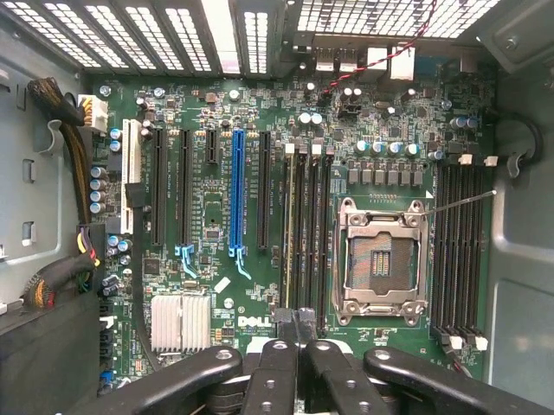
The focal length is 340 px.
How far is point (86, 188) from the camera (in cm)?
26.1
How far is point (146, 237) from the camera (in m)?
0.27
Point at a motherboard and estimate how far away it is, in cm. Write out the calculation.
Position in the image: (237, 192)
Opposite edges: (106, 227), (489, 221)
Apparent span = sqrt((489 - 106)^2 + (227 - 221)^2) = 383 px
Physical span: about 31.1 cm
Distance from the camera = focal length * physical span / apparent span = 340 * 31.1 / 383 = 27.6 cm
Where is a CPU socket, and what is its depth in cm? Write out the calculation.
Position in the image: (379, 246)
Opposite edges: (379, 315), (380, 211)
Apparent span = sqrt((380 - 379)^2 + (315 - 211)^2) = 104 px
Physical span: about 8.4 cm
Distance from the camera = focal length * physical span / apparent span = 340 * 8.4 / 104 = 27.5 cm
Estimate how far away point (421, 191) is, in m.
0.28
